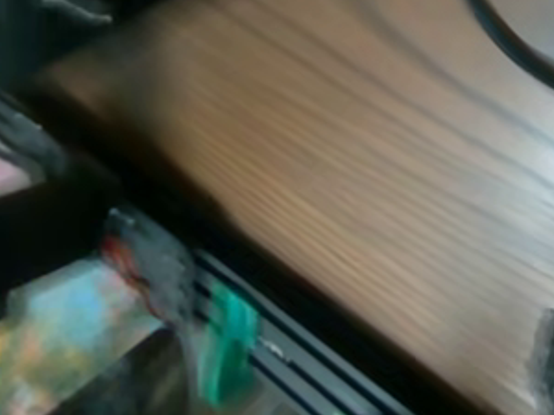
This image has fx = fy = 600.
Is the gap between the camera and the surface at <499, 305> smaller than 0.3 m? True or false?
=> True.
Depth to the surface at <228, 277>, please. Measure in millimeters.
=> Roughly 326 mm.
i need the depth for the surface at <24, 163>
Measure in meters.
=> Approximately 0.458 m.
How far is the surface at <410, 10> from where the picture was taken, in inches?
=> I'd say 8.1 in.
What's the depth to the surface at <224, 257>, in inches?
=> About 13.0 in.
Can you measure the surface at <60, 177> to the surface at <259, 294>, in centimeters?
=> 16.5 cm
